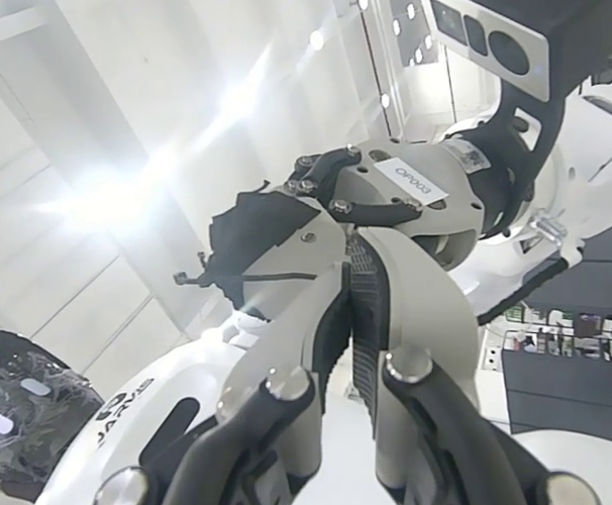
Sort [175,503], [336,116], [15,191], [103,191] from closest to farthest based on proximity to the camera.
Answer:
[175,503]
[15,191]
[103,191]
[336,116]

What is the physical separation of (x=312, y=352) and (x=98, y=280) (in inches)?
158.76

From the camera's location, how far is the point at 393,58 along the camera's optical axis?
6.977 metres

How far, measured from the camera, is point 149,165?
3.944 m

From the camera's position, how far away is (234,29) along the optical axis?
4.763 meters

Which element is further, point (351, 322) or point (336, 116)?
point (336, 116)

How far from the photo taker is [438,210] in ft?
0.675

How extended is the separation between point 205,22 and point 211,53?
271 mm

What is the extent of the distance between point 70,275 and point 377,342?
389.7 centimetres

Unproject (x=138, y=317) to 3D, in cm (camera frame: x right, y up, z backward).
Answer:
(-145.4, -58.2, -416.5)

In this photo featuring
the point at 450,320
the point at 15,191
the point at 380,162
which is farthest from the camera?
the point at 15,191

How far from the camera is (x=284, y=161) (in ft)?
18.495

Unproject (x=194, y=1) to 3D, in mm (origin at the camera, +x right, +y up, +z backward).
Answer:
(-1007, 2339, -4322)

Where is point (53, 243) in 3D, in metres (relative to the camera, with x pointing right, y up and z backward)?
(-1.796, 0.060, -3.445)

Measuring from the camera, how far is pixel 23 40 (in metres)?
3.409

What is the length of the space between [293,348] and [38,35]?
4.157 metres

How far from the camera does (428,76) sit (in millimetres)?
7183

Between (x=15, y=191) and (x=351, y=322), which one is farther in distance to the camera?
(x=15, y=191)

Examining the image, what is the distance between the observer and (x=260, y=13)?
198.75 inches

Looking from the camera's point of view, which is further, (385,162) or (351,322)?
(385,162)

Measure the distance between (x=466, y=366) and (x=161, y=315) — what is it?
453.0 centimetres

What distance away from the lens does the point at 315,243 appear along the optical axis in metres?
0.190

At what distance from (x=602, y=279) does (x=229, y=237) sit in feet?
14.853
